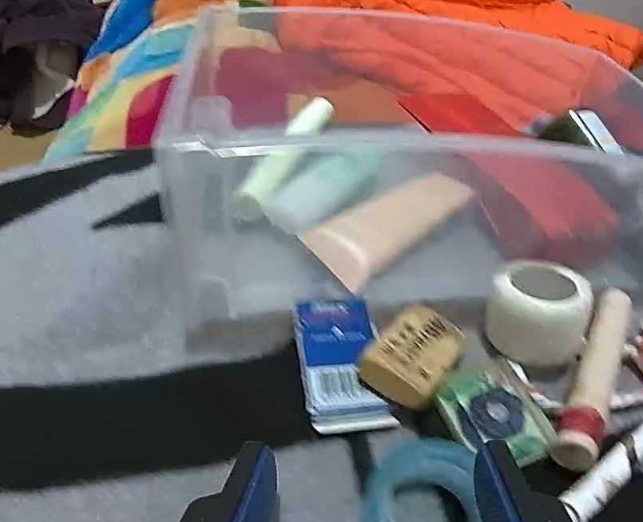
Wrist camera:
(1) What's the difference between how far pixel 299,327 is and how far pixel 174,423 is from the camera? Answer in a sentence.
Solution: The extra depth of pixel 299,327 over pixel 174,423 is 2.4 cm.
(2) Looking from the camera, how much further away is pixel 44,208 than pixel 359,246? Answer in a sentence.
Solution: The range offset of pixel 44,208 beyond pixel 359,246 is 5.8 cm.
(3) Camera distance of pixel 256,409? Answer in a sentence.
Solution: Along the camera's viewing axis, pixel 256,409 is 15.1 cm out.
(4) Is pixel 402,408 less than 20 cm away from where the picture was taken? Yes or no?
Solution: yes
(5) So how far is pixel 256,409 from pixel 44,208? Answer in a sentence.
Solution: Measured point to point, pixel 256,409 and pixel 44,208 are 16.0 cm apart.
